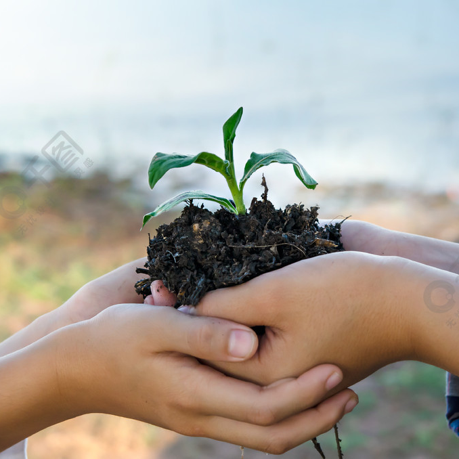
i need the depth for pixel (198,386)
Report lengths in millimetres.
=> I'd estimate 298 millimetres.
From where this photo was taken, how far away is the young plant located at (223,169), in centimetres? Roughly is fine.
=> Its depth is about 34 centimetres.
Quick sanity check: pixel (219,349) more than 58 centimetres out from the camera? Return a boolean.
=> False
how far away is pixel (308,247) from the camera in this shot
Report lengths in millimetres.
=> Roughly 330 millimetres from the viewpoint.
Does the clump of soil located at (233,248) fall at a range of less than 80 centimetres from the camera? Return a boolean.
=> True
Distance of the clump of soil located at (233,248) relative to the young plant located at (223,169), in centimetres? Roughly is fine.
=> Just about 5 centimetres.
